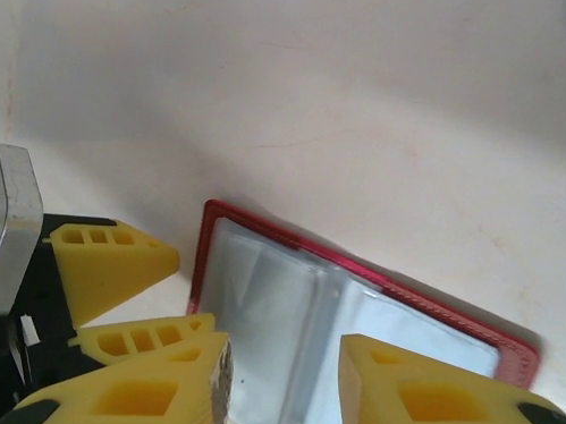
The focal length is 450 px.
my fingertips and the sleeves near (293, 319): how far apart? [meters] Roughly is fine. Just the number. 0.12
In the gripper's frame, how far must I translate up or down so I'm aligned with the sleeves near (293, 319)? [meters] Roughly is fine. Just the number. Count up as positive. -0.08
